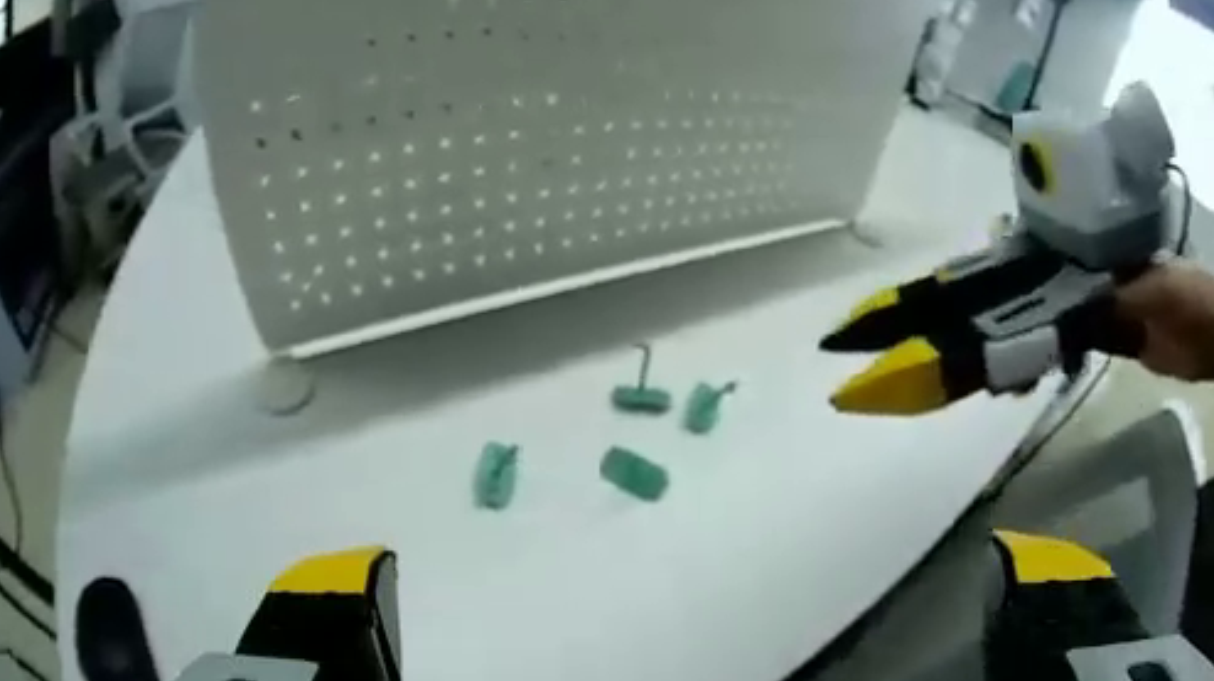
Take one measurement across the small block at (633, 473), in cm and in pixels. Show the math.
Physical span ≈ 4.5 cm
Edge pixels: (603, 458), (664, 489)
Span in pixels = √((664 - 603)² + (489 - 458)²) = 68 px
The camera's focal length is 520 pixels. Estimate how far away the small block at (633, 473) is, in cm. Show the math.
Distance from the camera = focal length × physical span / span in pixels = 520 × 4.5 / 68 = 34.4 cm
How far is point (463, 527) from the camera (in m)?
0.271
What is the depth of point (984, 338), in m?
0.189
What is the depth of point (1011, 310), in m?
0.191
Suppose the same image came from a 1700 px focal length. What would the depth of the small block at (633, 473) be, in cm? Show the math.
Distance from the camera = focal length × physical span / span in pixels = 1700 × 4.5 / 68 = 112.5 cm
